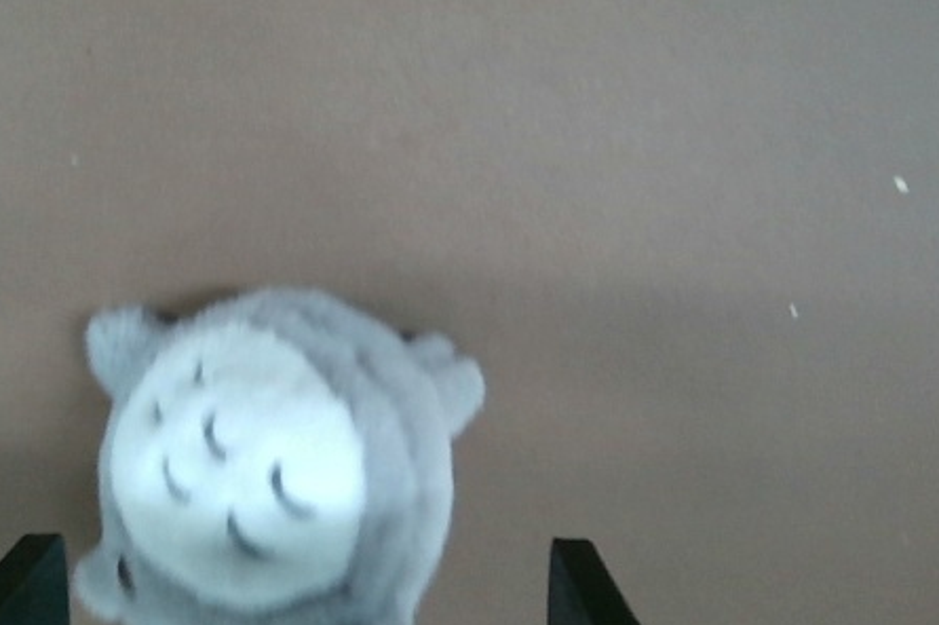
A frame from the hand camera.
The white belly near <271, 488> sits 2.1 cm from the gripper's fingertips.
